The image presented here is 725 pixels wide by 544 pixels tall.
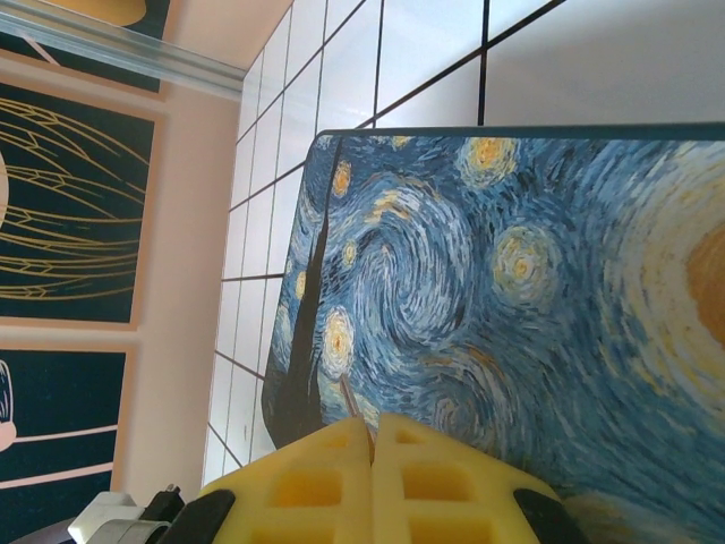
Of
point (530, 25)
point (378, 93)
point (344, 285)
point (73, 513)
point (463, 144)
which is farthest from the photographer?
point (73, 513)

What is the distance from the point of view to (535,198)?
8.3cm

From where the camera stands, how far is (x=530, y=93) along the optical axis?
0.181m

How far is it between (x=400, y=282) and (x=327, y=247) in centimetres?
4.6

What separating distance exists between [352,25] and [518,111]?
0.688ft

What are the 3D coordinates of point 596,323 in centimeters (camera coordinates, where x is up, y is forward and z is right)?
(-0.7, 7.0, 3.7)

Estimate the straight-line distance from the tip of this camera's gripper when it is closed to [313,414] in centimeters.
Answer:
6.3

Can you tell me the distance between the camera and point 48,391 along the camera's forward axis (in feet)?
1.974

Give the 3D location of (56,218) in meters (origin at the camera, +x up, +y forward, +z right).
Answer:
(0.081, 0.613, -0.423)

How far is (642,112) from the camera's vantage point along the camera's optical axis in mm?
141

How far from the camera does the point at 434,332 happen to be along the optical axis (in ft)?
0.336

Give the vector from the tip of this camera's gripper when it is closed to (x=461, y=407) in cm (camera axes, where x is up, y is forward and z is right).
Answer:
(0.7, 0.0, 1.9)

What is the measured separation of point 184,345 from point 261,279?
28.2cm

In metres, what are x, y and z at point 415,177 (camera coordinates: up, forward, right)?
(0.026, 0.115, 0.014)

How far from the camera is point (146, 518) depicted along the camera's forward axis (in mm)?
140

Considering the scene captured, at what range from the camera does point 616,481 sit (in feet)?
0.216

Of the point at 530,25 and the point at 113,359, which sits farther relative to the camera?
the point at 113,359

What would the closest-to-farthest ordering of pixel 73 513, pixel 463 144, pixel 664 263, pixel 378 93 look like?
pixel 664 263 < pixel 463 144 < pixel 378 93 < pixel 73 513

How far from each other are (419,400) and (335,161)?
0.088 meters

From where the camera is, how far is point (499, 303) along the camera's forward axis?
0.087m

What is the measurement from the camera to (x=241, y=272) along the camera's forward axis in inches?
21.48

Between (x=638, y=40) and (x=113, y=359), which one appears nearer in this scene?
(x=638, y=40)

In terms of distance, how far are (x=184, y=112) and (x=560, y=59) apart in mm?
657

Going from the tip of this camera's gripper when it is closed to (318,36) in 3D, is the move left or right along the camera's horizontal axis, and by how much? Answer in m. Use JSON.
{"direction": "left", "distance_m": 0.041}

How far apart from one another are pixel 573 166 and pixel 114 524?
16.0 centimetres

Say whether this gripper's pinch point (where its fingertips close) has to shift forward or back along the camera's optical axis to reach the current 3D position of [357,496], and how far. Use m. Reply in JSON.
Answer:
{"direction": "back", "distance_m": 0.031}

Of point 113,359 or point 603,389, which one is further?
point 113,359
